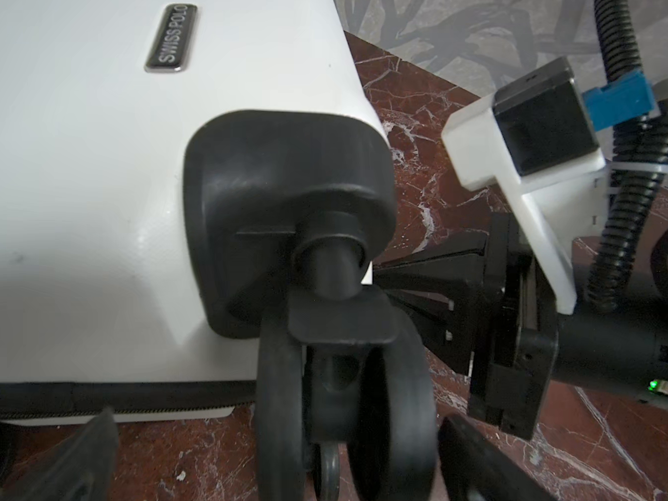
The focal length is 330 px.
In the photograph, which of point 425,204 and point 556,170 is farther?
point 425,204

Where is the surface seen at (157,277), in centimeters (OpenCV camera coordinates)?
(-5.5, 0.8, 9.6)

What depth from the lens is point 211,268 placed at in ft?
0.32

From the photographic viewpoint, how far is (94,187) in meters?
0.09

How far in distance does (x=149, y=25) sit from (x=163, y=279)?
0.12 m

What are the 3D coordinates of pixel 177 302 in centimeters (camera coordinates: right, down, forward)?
(-5.1, 1.6, 10.1)

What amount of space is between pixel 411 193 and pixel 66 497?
417mm

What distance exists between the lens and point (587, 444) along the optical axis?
31.9 centimetres

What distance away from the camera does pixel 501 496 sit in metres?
0.08

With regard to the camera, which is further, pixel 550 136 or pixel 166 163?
pixel 550 136

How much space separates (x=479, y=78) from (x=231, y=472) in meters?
0.68

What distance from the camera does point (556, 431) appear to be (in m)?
0.32

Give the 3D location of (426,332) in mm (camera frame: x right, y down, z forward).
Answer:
(54, 47, 218)

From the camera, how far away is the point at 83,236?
8.9 centimetres

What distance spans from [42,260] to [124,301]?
0.03 m

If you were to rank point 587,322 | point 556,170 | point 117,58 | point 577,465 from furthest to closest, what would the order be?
1. point 577,465
2. point 587,322
3. point 556,170
4. point 117,58

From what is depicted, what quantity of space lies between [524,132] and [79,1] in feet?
0.67

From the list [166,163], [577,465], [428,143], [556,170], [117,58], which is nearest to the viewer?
[166,163]

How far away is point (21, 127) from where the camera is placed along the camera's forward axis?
98mm

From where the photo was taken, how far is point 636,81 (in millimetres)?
131

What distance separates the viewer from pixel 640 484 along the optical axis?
1.023ft

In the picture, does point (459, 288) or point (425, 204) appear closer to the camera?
point (459, 288)

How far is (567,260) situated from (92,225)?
0.19 metres
